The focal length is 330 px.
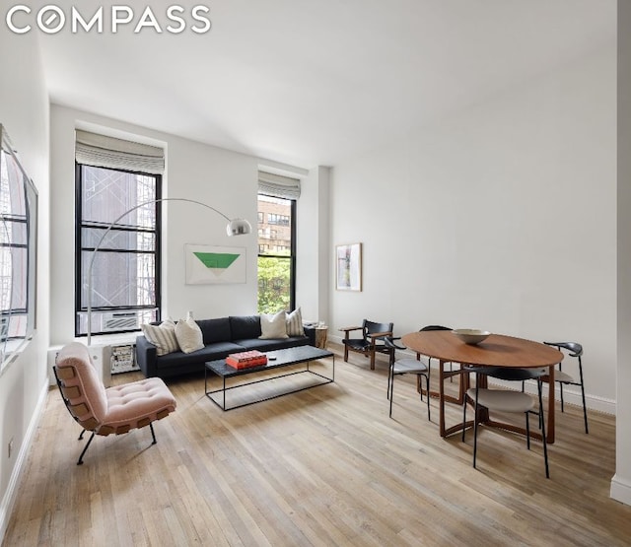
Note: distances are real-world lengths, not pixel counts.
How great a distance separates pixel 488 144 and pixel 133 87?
13.6 ft

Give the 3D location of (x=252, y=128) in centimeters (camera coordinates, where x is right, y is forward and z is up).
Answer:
(-89, 463, 206)

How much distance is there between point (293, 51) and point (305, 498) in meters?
3.59

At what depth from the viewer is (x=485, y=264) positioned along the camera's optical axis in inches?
156

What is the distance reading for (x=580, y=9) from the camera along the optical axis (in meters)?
2.57

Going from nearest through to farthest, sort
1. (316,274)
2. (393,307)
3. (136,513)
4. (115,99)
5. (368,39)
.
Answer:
(136,513) < (368,39) < (115,99) < (393,307) < (316,274)

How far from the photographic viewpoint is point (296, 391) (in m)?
3.76

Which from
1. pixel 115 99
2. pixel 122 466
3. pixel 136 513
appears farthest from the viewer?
pixel 115 99

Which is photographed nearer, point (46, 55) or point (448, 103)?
point (46, 55)

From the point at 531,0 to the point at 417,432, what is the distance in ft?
11.6

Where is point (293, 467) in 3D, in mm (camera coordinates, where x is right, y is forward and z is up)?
(-158, 2318, -1383)

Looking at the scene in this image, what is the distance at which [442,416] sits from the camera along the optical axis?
8.89 ft

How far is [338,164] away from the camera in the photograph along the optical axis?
6.11m

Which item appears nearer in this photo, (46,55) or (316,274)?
(46,55)

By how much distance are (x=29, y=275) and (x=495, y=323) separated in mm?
4549

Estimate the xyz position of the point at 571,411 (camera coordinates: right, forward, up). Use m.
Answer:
(2.52, 3.21, -1.36)

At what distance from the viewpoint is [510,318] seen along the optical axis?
373 centimetres

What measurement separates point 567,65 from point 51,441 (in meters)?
5.86

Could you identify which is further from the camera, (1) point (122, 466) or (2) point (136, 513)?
(1) point (122, 466)

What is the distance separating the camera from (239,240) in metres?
5.55

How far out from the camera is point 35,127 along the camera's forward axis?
285 cm

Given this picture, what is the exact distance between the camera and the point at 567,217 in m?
3.31

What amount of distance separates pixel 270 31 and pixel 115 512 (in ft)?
11.9
